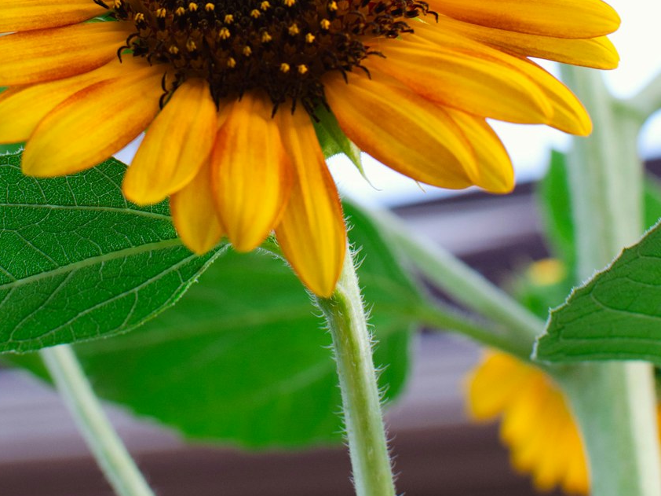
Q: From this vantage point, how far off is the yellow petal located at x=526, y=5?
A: I'd say 27.1 cm.
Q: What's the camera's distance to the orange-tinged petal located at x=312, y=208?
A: The orange-tinged petal located at x=312, y=208 sits about 25.2 cm away.
